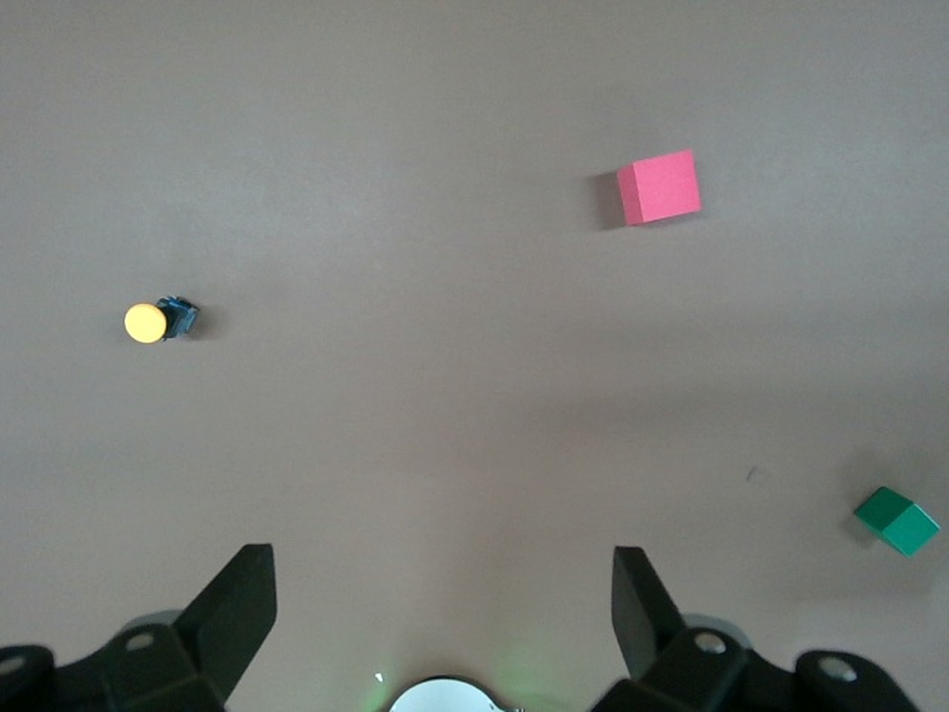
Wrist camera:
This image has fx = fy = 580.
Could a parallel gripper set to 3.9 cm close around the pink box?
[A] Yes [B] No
B
